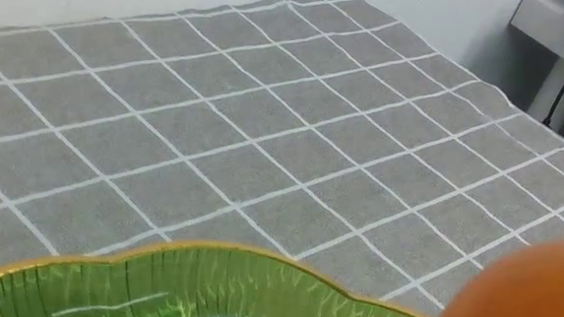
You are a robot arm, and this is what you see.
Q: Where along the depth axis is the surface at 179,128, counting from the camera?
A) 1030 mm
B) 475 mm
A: B
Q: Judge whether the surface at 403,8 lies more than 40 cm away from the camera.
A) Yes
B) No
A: A
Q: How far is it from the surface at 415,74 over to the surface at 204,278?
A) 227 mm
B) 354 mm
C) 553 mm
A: B
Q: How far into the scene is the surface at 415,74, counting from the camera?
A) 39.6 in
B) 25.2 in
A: B
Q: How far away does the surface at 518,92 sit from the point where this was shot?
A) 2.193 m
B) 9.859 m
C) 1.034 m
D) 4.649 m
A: C
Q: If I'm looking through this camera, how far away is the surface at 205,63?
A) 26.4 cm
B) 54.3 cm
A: B
